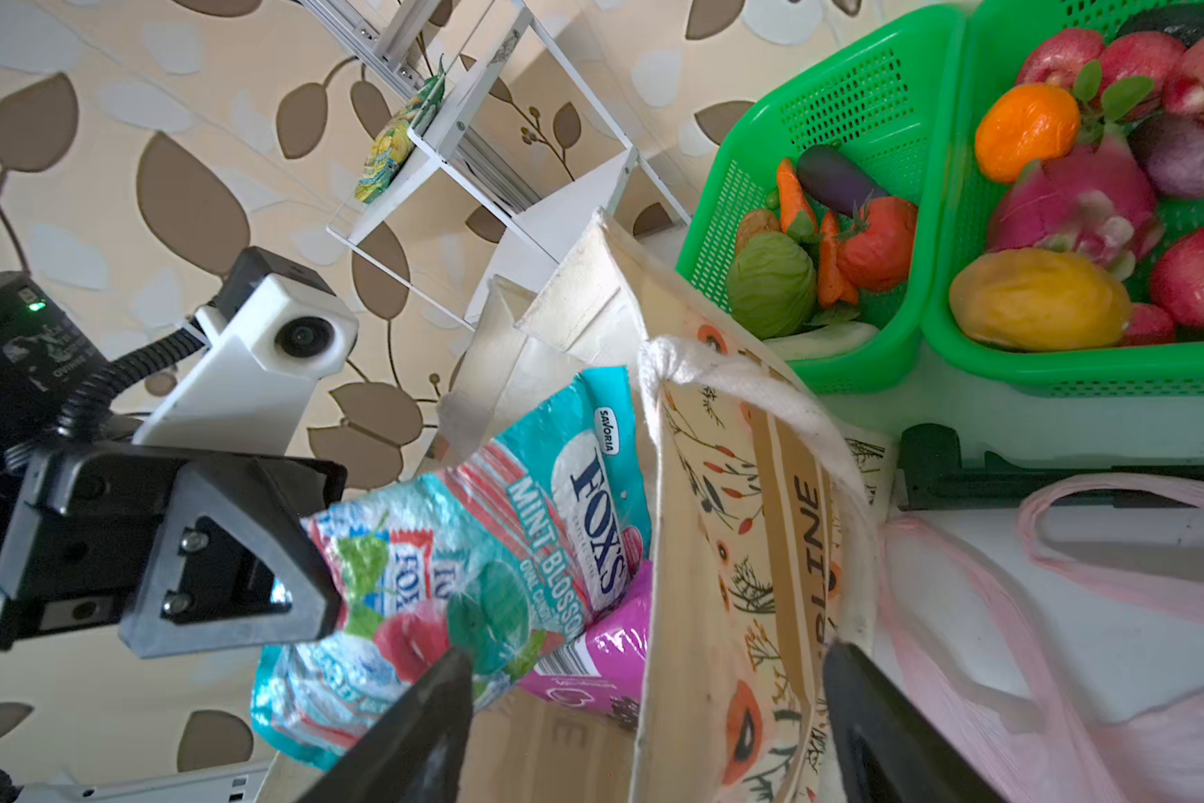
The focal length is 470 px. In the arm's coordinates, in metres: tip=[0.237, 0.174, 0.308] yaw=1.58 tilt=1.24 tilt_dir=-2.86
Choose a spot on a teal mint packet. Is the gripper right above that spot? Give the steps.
Teal mint packet: pixel (486, 542)
Spot straight below the gripper: (950, 755)
Offset right in the image ≈ -0.075 m
Offset up in the image ≈ 0.048 m
Image right, in the arm's axes = (cos(yaw), sin(yaw)) = (cos(1.58), sin(1.58)) = (-0.009, 1.000)
Image up, in the arm's axes = (-sin(yaw), cos(yaw)) = (-1.000, -0.009)
Move = offset right * image right + offset up * image up = -0.075 * (-0.009, 1.000) + 0.048 * (-1.000, -0.009) = (-0.047, -0.075) m
New position = tip + move = (0.237, 0.174) + (-0.047, -0.075) = (0.190, 0.099) m
Length of the move = sqrt((-0.047)^2 + (-0.075)^2) = 0.089 m
Lined up (within 0.02 m)? 0.089 >= 0.02, so no
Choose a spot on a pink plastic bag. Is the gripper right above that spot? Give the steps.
Pink plastic bag: pixel (1036, 669)
Spot straight below the gripper: (950, 755)
Offset right in the image ≈ 0.059 m
Offset up in the image ≈ 0.034 m
Image right, in the arm's axes = (cos(yaw), sin(yaw)) = (cos(1.58), sin(1.58)) = (-0.009, 1.000)
Image up, in the arm's axes = (-sin(yaw), cos(yaw)) = (-1.000, -0.009)
Move = offset right * image right + offset up * image up = 0.059 * (-0.009, 1.000) + 0.034 * (-1.000, -0.009) = (-0.035, 0.059) m
New position = tip + move = (0.237, 0.174) + (-0.035, 0.059) = (0.202, 0.233) m
Length of the move = sqrt((-0.035)^2 + 0.059^2) = 0.069 m
Lined up (within 0.02 m)? 0.069 >= 0.02, so no
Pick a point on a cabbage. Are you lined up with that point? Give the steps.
Cabbage: pixel (771, 285)
Spot straight below the gripper: (950, 755)
Offset right in the image ≈ -0.010 m
Offset up in the image ≈ 0.325 m
Image right, in the arm's axes = (cos(yaw), sin(yaw)) = (cos(1.58), sin(1.58)) = (-0.009, 1.000)
Image up, in the arm's axes = (-sin(yaw), cos(yaw)) = (-1.000, -0.009)
Move = offset right * image right + offset up * image up = -0.010 * (-0.009, 1.000) + 0.325 * (-1.000, -0.009) = (-0.325, -0.013) m
New position = tip + move = (0.237, 0.174) + (-0.325, -0.013) = (-0.088, 0.161) m
Length of the move = sqrt((-0.325)^2 + (-0.013)^2) = 0.325 m
Lined up (within 0.02 m)? 0.325 >= 0.02, so no
